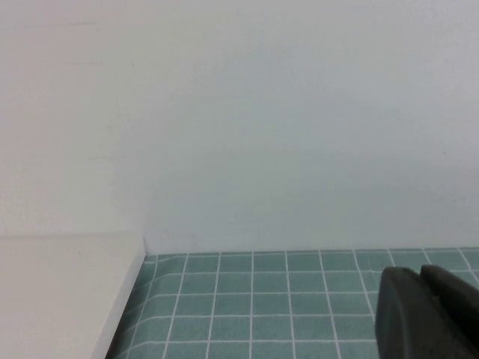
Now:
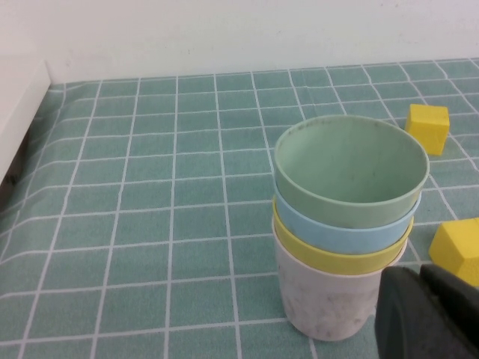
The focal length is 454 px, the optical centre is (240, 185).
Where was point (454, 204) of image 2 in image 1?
out of view
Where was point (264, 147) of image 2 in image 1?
[333, 339]
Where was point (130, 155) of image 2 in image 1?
[211, 339]
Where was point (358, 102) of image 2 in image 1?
hidden
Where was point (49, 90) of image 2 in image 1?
[144, 262]
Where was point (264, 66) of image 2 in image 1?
[331, 246]
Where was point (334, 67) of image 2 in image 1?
[397, 250]
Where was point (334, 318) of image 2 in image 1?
out of view
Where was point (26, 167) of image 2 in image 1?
[122, 343]
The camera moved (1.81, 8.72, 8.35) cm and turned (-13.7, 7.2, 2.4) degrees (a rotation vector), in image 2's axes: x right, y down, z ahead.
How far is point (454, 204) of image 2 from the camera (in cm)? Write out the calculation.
In image 1: out of view, so can't triangulate
Estimated depth ~ 42.8 cm
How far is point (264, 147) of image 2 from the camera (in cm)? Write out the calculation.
In image 1: (333, 339)
Lens distortion: small
Without the rotation = (333, 339) rotated by (13.7, -7.2, -2.4) degrees = (275, 221)
Shift in y = 221 - 147 = 74 px
Pixels from centre = 221 - 185 = 36 px
Depth = (focal length * move down - pixels from centre * move ahead) / shift = (454 * 8.72 - 36 * 8.35) / 74 = (3958.88 - 300.6) / 74 = 3658.28 / 74 = 49.4 cm
